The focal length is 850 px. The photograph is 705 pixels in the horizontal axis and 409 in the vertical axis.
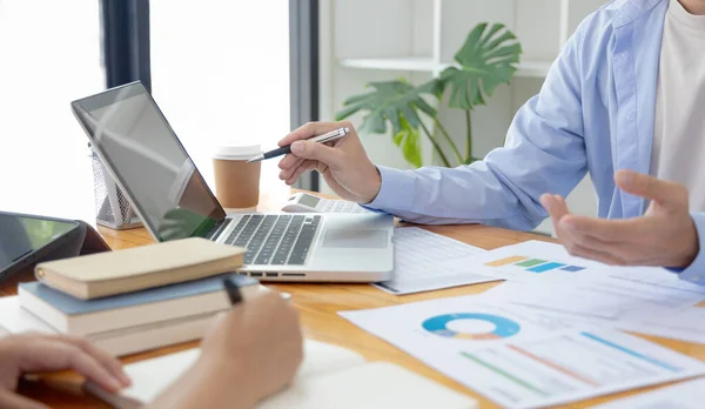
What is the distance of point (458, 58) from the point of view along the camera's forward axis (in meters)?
2.67

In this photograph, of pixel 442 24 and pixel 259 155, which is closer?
pixel 259 155

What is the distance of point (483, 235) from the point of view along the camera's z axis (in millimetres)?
1361

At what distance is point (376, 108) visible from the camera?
271 centimetres

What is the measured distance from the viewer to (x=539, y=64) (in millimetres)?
2748

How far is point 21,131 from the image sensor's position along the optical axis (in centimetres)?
219

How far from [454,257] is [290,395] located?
548 mm

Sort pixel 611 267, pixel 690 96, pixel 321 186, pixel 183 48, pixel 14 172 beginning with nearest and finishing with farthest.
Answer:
pixel 611 267, pixel 690 96, pixel 14 172, pixel 183 48, pixel 321 186

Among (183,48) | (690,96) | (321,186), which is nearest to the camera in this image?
(690,96)

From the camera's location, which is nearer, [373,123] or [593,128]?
[593,128]

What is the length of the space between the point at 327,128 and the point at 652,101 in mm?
552

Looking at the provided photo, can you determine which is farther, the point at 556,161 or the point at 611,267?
the point at 556,161

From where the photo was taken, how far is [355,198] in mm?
1411

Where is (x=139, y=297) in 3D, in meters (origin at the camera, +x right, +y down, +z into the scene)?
(-0.21, 0.09, 0.83)

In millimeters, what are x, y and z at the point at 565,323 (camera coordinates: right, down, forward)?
(230, 128, 915)

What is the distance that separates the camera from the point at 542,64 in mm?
2738

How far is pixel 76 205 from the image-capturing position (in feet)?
5.65

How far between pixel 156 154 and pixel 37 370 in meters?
0.57

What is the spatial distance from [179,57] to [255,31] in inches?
13.9

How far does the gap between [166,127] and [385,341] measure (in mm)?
645

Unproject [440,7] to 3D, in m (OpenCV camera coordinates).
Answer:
(0.29, -0.65, 2.80)

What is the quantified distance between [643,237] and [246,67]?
2.10 meters

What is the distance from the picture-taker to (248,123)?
2896mm
